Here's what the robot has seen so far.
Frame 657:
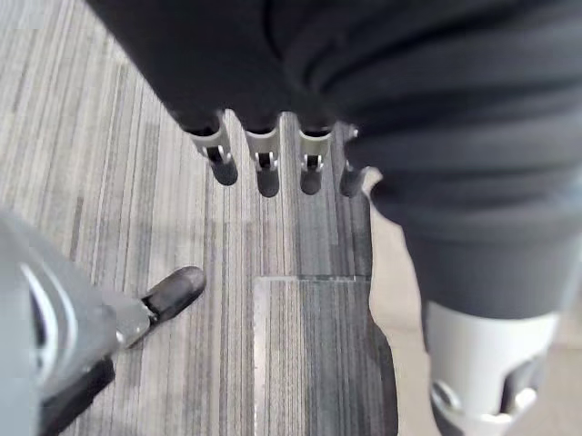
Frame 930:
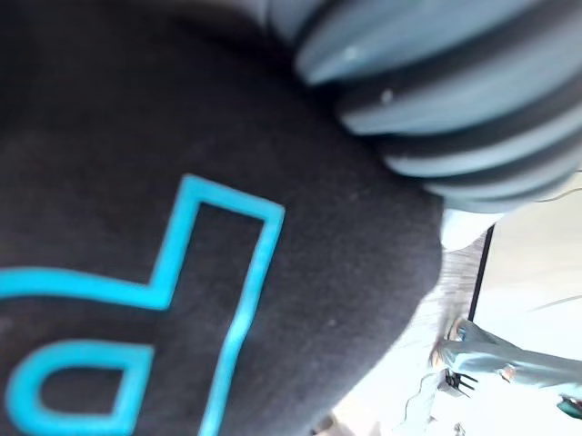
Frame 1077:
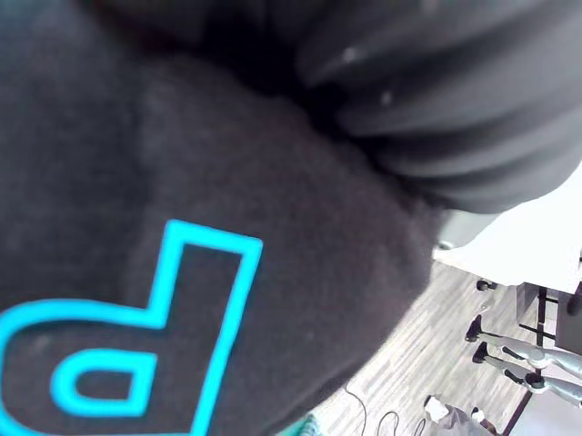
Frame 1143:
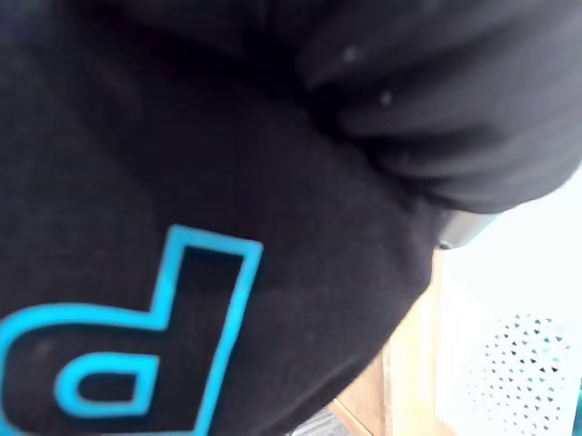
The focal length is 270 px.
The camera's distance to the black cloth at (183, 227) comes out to 55 millimeters.
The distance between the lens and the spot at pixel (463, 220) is 85 millimeters.
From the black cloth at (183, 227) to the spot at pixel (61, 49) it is 35 millimeters.
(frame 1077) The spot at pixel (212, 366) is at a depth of 61 millimeters.
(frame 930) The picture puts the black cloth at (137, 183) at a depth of 49 millimeters.
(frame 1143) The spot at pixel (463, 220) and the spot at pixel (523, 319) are 245 millimeters apart.
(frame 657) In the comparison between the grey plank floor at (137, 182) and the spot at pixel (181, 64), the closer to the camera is the spot at pixel (181, 64).
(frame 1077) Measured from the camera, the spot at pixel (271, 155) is 61 millimeters away.
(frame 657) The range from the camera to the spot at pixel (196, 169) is 542 millimeters.
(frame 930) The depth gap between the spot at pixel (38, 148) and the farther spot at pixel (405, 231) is 25 millimeters.
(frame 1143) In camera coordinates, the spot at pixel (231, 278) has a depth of 61 millimeters.
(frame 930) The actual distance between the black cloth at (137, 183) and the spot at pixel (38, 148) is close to 16 millimeters.
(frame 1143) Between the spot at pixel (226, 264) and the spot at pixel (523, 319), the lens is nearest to the spot at pixel (226, 264).
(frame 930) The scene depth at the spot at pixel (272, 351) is 63 millimeters.
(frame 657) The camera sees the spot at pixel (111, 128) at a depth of 516 millimeters.
